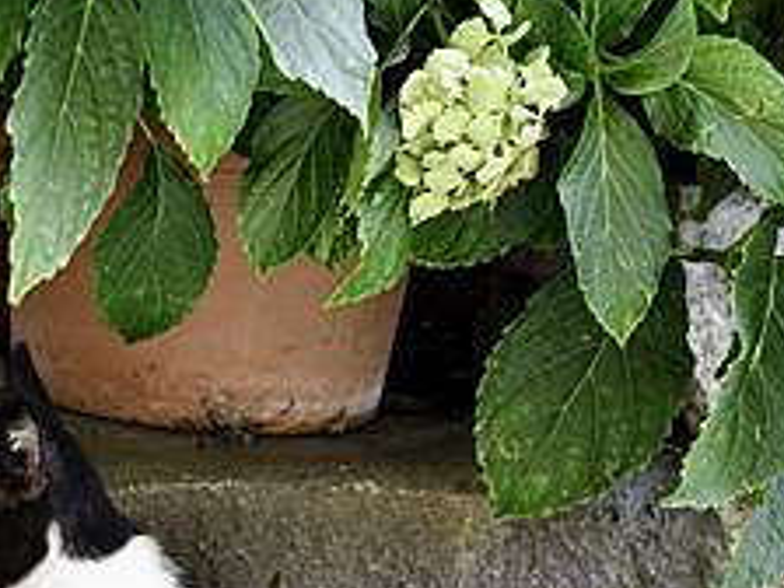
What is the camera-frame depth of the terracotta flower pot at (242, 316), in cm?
250.2
